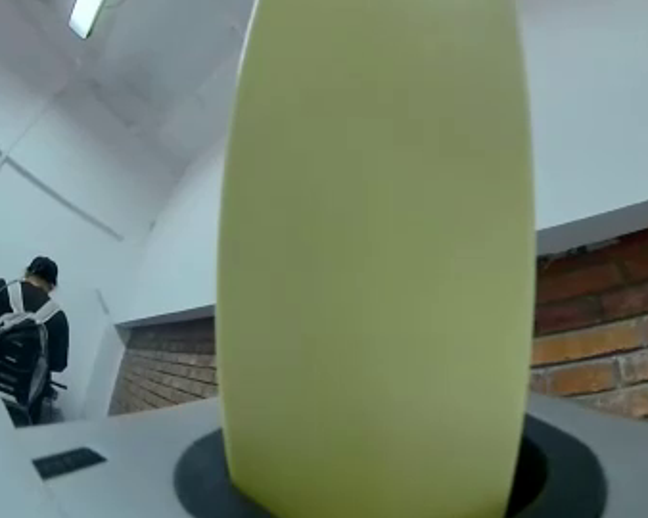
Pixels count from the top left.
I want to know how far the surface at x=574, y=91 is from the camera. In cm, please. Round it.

Approximately 38 centimeters

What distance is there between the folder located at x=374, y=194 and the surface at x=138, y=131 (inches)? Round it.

Approximately 138 inches

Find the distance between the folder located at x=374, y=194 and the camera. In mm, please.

Approximately 53 millimeters

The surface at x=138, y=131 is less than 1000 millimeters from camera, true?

No

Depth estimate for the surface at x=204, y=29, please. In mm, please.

Approximately 1718 millimeters

